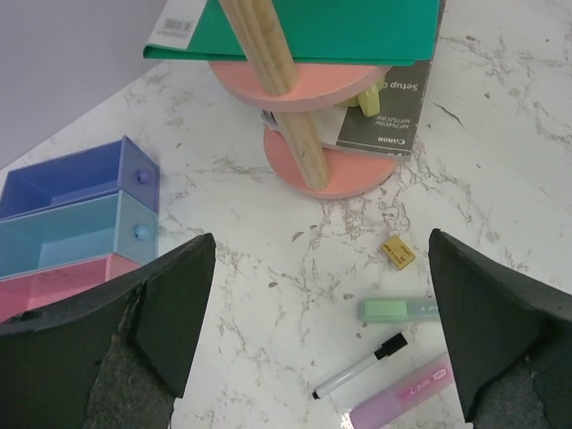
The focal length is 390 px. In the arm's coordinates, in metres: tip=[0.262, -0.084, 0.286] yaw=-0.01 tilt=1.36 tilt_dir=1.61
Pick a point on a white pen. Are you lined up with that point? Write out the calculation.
White pen: at (392, 344)
Going straight down, the gripper lands at: (381, 333)
Error right in the picture: about 0.010 m
Error up in the picture: about -0.012 m
Picture right, in the arm's axes = (cos(yaw), sin(yaw)) = (cos(-0.01), sin(-0.01)) = (1.000, -0.010)
Picture up, in the arm's axes = (-sin(yaw), cos(yaw)) = (0.010, 1.000)
Move = error right * picture right + error up * picture up = 0.010 * (1.000, -0.010) + (-0.012) * (0.010, 1.000) = (0.010, -0.012) m
Target = tip + move = (0.262, -0.084) + (0.010, -0.012) = (0.272, -0.096) m
Distance to move = sqrt(0.010^2 + (-0.012)^2) = 0.016 m
Lined up (within 0.02 m)? 0.016 < 0.02, so yes
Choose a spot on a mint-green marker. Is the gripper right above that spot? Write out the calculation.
Mint-green marker: at (376, 310)
Going straight down, the gripper lands at: (381, 333)
Error right in the picture: about -0.002 m
Error up in the picture: about 0.020 m
Picture right, in the arm's axes = (cos(yaw), sin(yaw)) = (cos(-0.01), sin(-0.01)) = (1.000, -0.010)
Picture up, in the arm's axes = (-sin(yaw), cos(yaw)) = (0.010, 1.000)
Move = error right * picture right + error up * picture up = -0.002 * (1.000, -0.010) + 0.020 * (0.010, 1.000) = (-0.002, 0.020) m
Target = tip + move = (0.262, -0.084) + (-0.002, 0.020) = (0.260, -0.064) m
Distance to move = sqrt((-0.002)^2 + 0.020^2) = 0.02010 m
Lined up (within 0.02 m)? 0.02010 >= 0.02, so no
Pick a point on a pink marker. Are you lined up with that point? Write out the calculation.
Pink marker: at (434, 376)
Going straight down, the gripper lands at: (381, 333)
Error right in the picture: about 0.046 m
Error up in the picture: about -0.041 m
Picture right, in the arm's axes = (cos(yaw), sin(yaw)) = (cos(-0.01), sin(-0.01)) = (1.000, -0.010)
Picture up, in the arm's axes = (-sin(yaw), cos(yaw)) = (0.010, 1.000)
Move = error right * picture right + error up * picture up = 0.046 * (1.000, -0.010) + (-0.041) * (0.010, 1.000) = (0.046, -0.041) m
Target = tip + move = (0.262, -0.084) + (0.046, -0.041) = (0.308, -0.125) m
Distance to move = sqrt(0.046^2 + (-0.041)^2) = 0.062 m
Lined up (within 0.02 m)? 0.062 >= 0.02, so no
